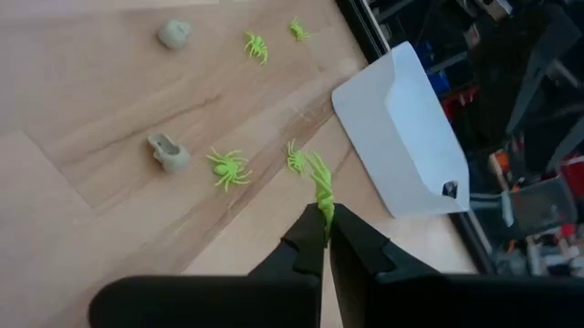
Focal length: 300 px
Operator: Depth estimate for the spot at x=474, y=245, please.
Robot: 23 inches
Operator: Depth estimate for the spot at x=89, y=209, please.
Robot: 5 inches
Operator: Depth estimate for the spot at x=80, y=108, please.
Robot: 5 inches
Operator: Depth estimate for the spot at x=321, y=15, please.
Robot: 16 inches
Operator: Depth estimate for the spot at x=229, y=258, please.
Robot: 7 inches
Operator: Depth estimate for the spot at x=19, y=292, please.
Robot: 4 inches
